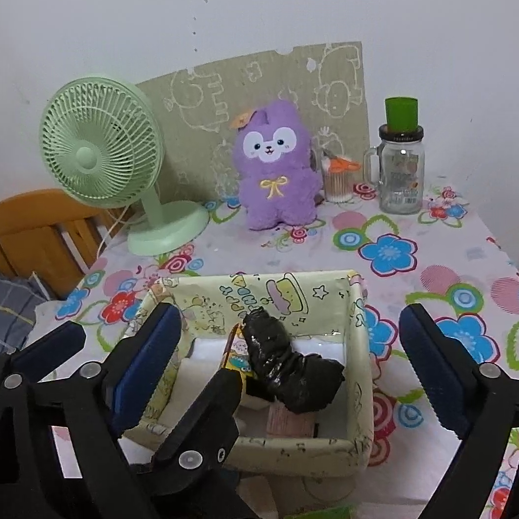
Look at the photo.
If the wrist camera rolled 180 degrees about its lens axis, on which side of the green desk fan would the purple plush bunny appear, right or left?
Left.

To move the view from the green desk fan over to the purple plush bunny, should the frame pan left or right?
Right.

